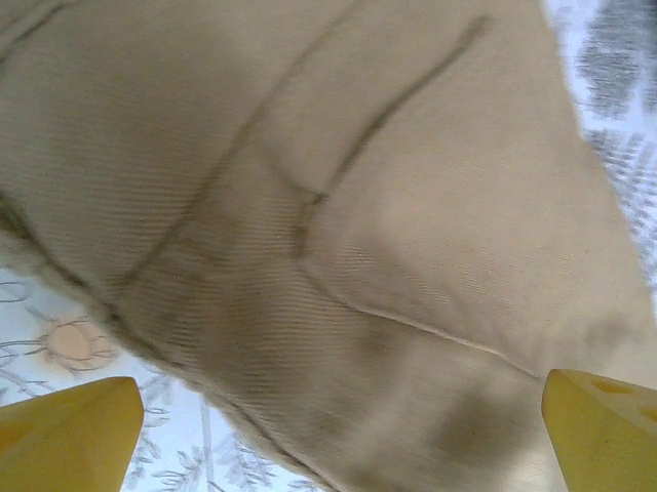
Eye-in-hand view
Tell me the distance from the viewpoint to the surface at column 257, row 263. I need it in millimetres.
132 mm
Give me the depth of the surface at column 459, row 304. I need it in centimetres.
18.3 cm
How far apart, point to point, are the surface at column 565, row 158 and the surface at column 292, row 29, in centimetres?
16.0 cm
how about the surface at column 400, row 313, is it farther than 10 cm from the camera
yes
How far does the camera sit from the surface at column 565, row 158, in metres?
0.210 m
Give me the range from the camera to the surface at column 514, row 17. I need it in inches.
6.9 in
